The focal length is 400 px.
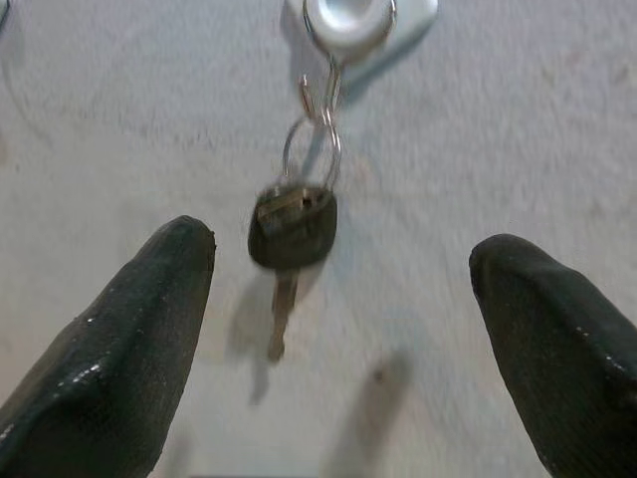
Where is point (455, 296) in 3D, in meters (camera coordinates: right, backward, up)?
(0.045, -0.134, -0.020)

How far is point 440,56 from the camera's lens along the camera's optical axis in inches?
4.72

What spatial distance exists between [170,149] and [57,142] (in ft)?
0.297

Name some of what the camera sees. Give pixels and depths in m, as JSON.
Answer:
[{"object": "hook", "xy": [343, 22], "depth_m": 0.126}, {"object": "key", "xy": [291, 228], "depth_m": 0.136}]

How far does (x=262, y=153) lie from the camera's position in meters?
0.161

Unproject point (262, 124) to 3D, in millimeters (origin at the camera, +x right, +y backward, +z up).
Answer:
(-22, -158, 43)

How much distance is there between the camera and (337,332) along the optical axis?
16.1 centimetres

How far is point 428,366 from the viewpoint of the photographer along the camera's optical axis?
0.476ft

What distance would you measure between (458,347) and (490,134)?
7.0 cm

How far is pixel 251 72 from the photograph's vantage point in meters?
0.154

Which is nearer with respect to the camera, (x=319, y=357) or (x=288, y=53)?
(x=288, y=53)

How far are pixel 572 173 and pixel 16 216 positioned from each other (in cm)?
31.1

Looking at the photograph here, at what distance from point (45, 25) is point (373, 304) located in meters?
0.216

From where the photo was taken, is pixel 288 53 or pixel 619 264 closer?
pixel 619 264

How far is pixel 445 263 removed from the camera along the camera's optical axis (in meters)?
0.133

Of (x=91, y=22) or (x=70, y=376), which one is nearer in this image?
(x=70, y=376)

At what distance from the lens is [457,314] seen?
0.135m

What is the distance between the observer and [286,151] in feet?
0.508
